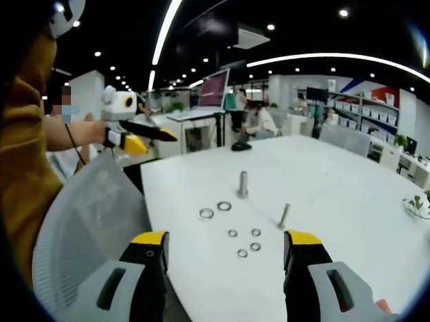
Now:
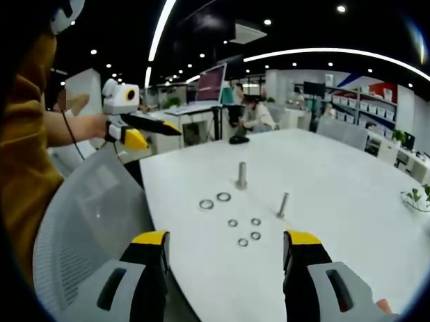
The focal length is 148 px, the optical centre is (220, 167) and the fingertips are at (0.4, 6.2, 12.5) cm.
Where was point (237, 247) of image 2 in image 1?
[236, 258]
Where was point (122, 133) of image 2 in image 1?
[121, 139]
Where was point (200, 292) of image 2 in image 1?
[199, 303]
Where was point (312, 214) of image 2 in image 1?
[313, 224]
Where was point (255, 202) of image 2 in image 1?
[256, 212]
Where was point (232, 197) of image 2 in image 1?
[233, 206]
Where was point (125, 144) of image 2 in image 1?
[125, 149]
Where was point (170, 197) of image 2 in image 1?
[170, 205]
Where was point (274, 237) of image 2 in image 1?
[274, 248]
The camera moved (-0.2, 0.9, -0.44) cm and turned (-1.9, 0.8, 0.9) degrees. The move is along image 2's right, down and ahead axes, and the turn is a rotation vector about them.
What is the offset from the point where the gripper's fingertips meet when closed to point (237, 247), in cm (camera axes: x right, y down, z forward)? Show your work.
In image 1: (236, 258)
Lens distortion: too large to triangulate
Depth ≈ 21.8 cm
Right of the camera ≈ 2.8 cm
Down from the camera ≈ 13.1 cm
Offset = (right, down, depth) - fingertips = (2.8, 13.1, 21.8) - (0.4, 6.2, 12.5) = (2.4, 6.9, 9.3) cm
Between the fingers? no
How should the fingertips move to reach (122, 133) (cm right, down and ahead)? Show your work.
In image 1: (121, 139)
Lens distortion: too large to triangulate
Depth ≈ 20.7 cm
Right of the camera ≈ -16.8 cm
Down from the camera ≈ -5.8 cm
Offset = (right, down, depth) - fingertips = (-16.8, -5.8, 20.7) - (0.4, 6.2, 12.5) = (-17.2, -12.0, 8.2) cm
Between the fingers? no
